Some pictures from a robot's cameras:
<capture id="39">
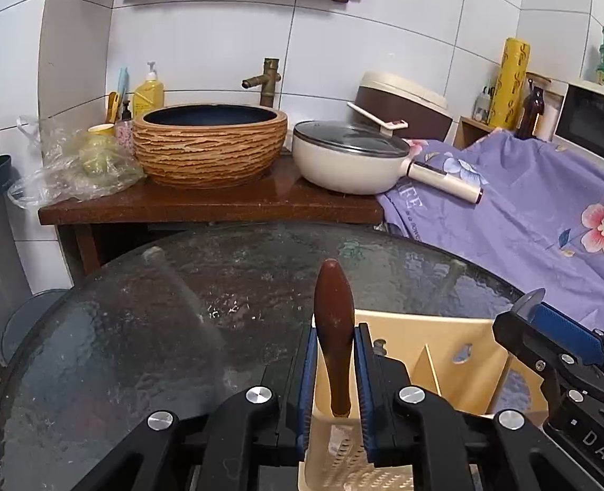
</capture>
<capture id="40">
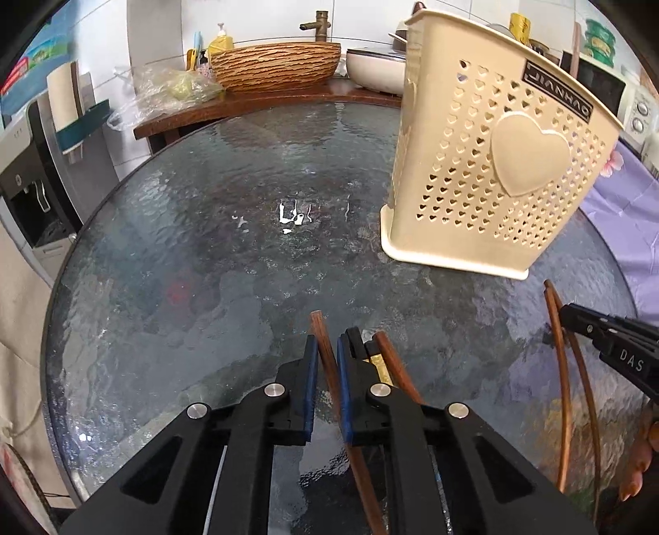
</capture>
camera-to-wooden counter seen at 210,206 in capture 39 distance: 62.8 centimetres.
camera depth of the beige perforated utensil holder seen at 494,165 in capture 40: 10.3 centimetres.
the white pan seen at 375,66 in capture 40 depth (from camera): 47.2 centimetres.
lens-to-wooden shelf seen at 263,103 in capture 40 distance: 49.1 centimetres.
